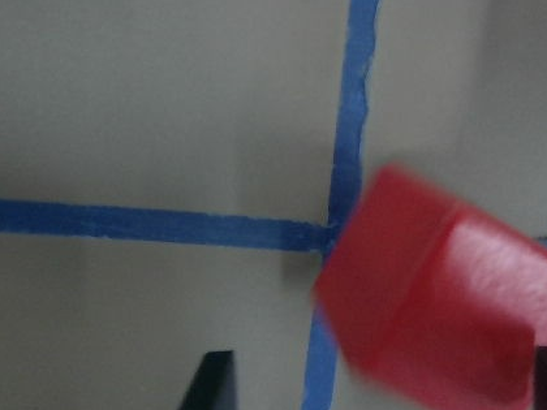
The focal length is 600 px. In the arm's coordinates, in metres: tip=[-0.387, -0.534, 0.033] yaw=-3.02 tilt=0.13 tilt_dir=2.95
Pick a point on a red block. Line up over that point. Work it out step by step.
Red block: pixel (439, 300)
Spot straight below the gripper: (381, 371)
Offset right in the image ≈ 0.012 m
Offset up in the image ≈ 0.025 m
Image right, in the arm's axes = (cos(yaw), sin(yaw)) = (cos(-3.02), sin(-3.02)) = (-0.993, -0.121)
Image up, in the arm's axes = (-sin(yaw), cos(yaw)) = (0.121, -0.993)
Move = offset right * image right + offset up * image up = 0.012 * (-0.993, -0.121) + 0.025 * (0.121, -0.993) = (-0.009, -0.026) m
Target = tip + move = (-0.387, -0.534) + (-0.009, -0.026) = (-0.396, -0.560) m
Distance to move = sqrt((-0.009)^2 + (-0.026)^2) = 0.028 m
Lined up before the move (within 0.02 m)? 0.028 >= 0.02, so no
